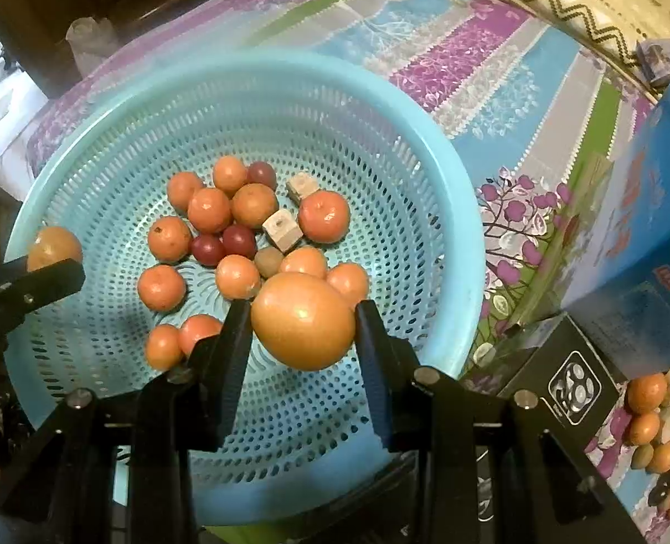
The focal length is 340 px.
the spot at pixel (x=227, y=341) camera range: 95 mm
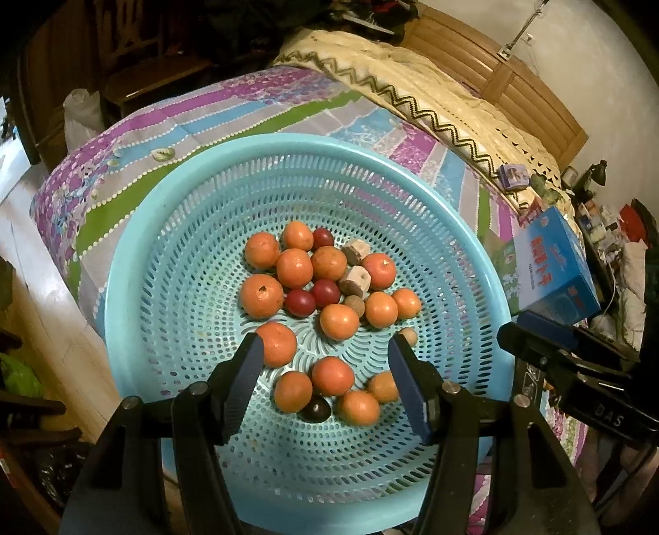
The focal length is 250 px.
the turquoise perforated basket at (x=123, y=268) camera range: 118 mm
